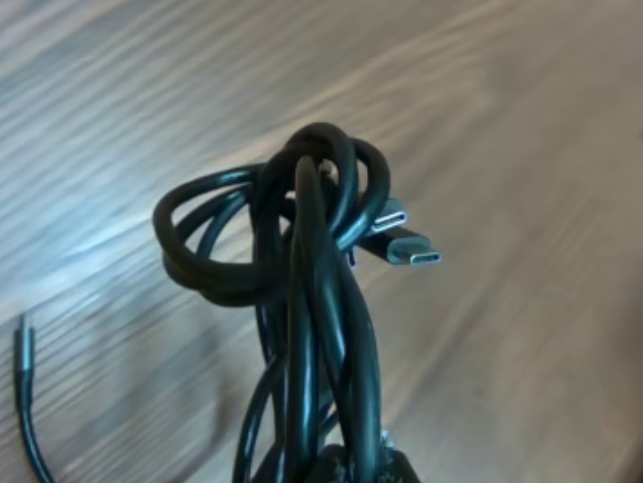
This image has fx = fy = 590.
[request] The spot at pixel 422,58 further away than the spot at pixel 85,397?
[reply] Yes.
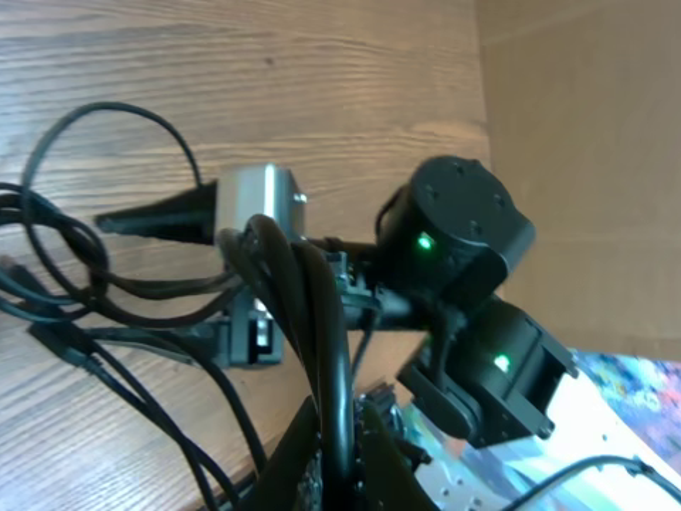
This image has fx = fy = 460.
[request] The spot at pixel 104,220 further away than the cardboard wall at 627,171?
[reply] No.
